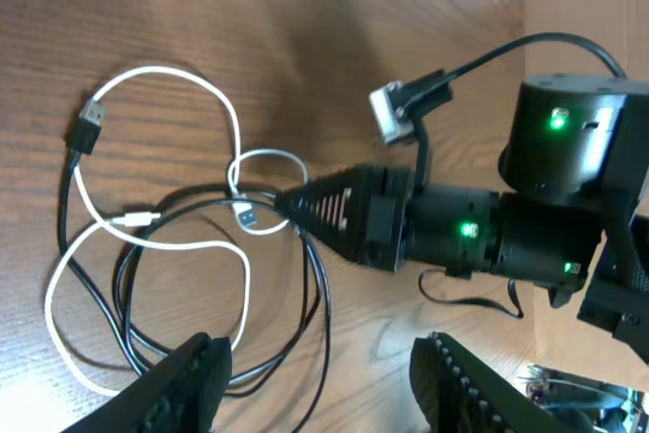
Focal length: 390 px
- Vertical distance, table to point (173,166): 0.000 m
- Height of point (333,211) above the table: 0.100 m
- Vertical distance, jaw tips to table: 0.224 m
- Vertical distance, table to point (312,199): 0.085 m
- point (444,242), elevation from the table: 0.170 m
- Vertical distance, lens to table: 0.292 m
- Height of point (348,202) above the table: 0.114 m
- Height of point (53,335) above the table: 0.000 m
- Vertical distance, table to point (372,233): 0.136 m
